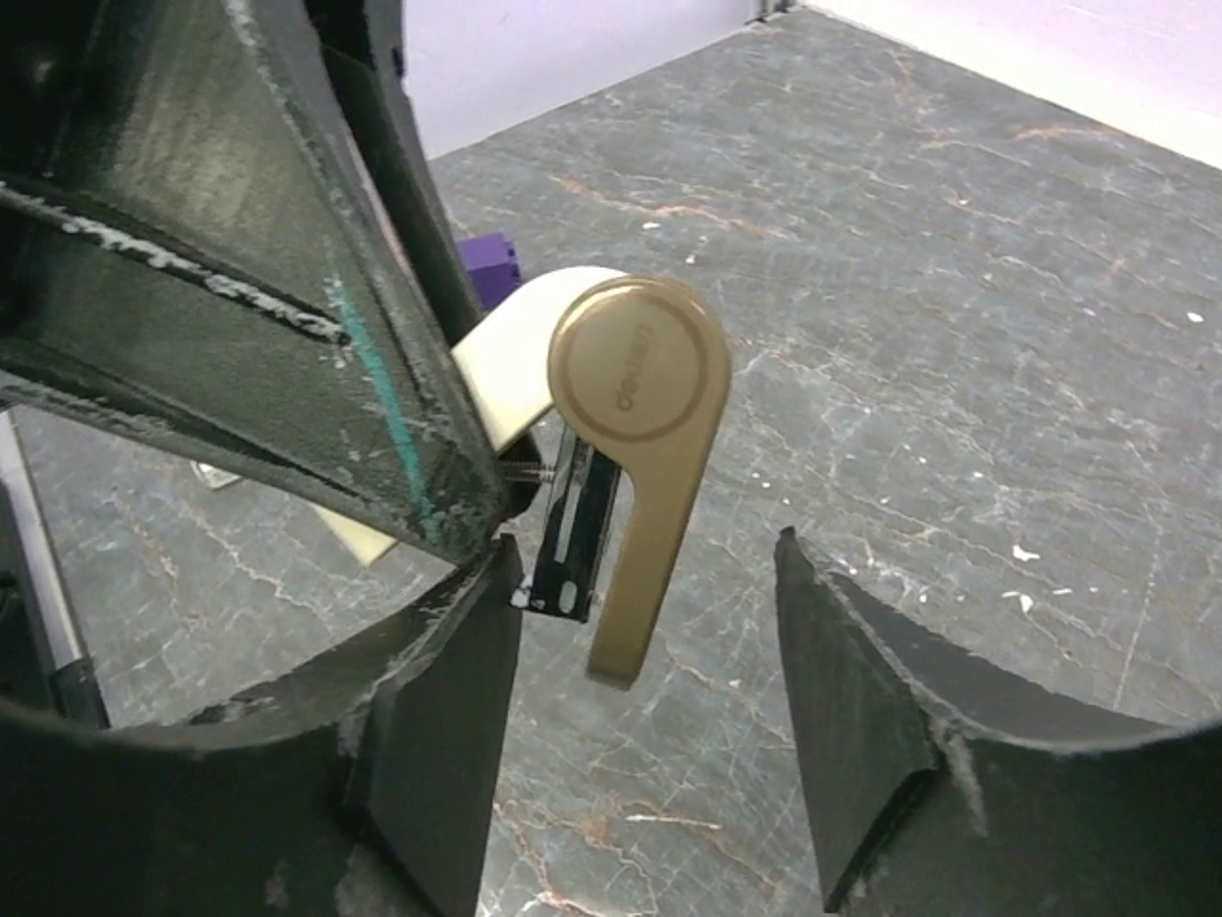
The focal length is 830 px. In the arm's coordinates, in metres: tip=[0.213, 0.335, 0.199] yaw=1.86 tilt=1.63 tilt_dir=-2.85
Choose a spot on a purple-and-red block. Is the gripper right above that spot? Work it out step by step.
Purple-and-red block: at (489, 249)
Spot straight below the gripper: (647, 553)
Offset right in the image: about -0.105 m
Offset up in the image: about 0.330 m
Image right, in the arm's axes = (cos(yaw), sin(yaw)) = (cos(1.86), sin(1.86)) = (-0.285, 0.958)
Image up, in the arm's axes = (-sin(yaw), cos(yaw)) = (-0.958, -0.285)
Move = offset right * image right + offset up * image up = -0.105 * (-0.285, 0.958) + 0.330 * (-0.958, -0.285) = (-0.286, -0.195) m
Goal = tip + move = (0.213, 0.335) + (-0.286, -0.195) = (-0.073, 0.140) m
Length of the move = sqrt((-0.286)^2 + (-0.195)^2) = 0.346 m
Lined up (within 0.02 m)? 0.346 >= 0.02, so no
